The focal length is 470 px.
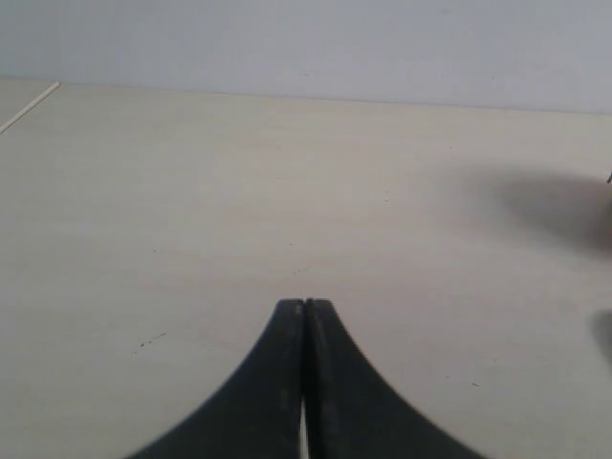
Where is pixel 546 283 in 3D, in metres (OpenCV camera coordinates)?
(0.194, 0.060, 0.380)

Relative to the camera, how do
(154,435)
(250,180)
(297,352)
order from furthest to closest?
(250,180), (154,435), (297,352)

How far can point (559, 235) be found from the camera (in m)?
0.429

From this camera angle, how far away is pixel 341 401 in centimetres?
7.3

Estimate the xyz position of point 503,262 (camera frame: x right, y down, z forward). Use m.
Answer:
(0.167, 0.046, 0.398)

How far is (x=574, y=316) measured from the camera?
0.353 m

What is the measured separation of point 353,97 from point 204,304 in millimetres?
416

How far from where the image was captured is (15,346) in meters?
0.315

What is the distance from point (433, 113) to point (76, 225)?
459mm

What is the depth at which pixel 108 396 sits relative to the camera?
0.946 ft

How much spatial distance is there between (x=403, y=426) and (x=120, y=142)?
21.15 inches

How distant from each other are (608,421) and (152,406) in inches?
10.79

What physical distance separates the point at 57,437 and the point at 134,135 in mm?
368

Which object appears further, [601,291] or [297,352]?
[601,291]

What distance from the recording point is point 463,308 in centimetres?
35.5

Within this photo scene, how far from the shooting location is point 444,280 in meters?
0.378

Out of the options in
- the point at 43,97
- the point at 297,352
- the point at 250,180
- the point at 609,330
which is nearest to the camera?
the point at 297,352

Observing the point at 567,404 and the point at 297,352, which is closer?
the point at 297,352

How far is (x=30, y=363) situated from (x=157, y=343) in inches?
3.08

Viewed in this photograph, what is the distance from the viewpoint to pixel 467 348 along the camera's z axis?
0.325 metres

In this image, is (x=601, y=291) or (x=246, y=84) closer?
(x=601, y=291)

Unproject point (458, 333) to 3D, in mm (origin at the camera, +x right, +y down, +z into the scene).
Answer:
(109, 89, 336)

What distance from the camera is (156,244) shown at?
0.402 m
